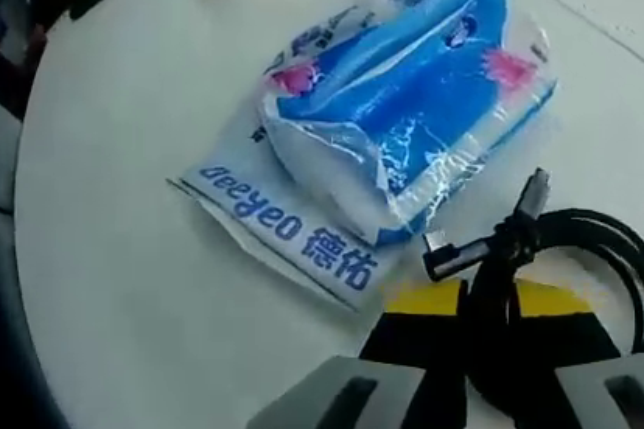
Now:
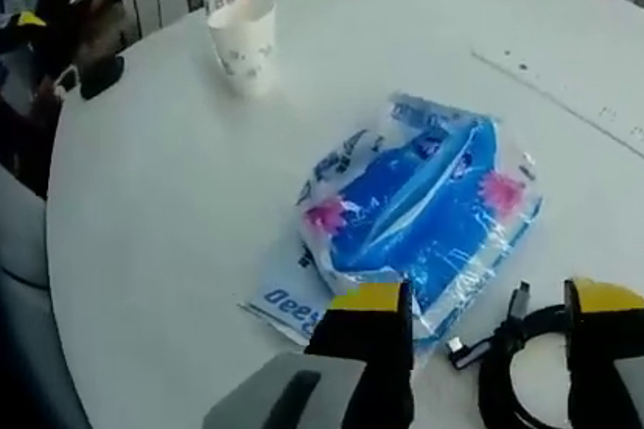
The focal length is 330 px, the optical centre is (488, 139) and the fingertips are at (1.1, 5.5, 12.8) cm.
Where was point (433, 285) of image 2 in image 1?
[413, 162]
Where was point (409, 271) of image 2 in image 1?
[385, 141]
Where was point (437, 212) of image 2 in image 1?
[428, 78]
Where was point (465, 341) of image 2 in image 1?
[452, 238]
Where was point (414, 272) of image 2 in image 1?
[391, 144]
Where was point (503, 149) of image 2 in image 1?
[513, 23]
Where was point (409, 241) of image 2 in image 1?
[388, 107]
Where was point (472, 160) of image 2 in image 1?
[475, 28]
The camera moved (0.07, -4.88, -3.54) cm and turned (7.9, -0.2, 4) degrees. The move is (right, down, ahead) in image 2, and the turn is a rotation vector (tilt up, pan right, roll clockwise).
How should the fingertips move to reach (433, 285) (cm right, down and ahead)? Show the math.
In image 1: (413, 162)
Lens distortion: too large to triangulate
Estimated depth: about 15.9 cm
Right of the camera: about -2.9 cm
Down from the camera: about 7.6 cm
From the fingertips = (right, down, depth) - fingertips = (-2.9, 7.6, 15.9) - (1.1, 5.5, 12.8) = (-4.0, 2.1, 3.1) cm
Between the fingers? no
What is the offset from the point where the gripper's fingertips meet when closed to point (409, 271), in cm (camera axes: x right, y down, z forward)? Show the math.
In image 1: (385, 141)
Lens distortion: too large to triangulate
Estimated depth: about 15.8 cm
Right of the camera: about -4.1 cm
Down from the camera: about 6.8 cm
From the fingertips = (right, down, depth) - fingertips = (-4.1, 6.8, 15.8) - (1.1, 5.5, 12.8) = (-5.2, 1.3, 3.0) cm
Between the fingers? no
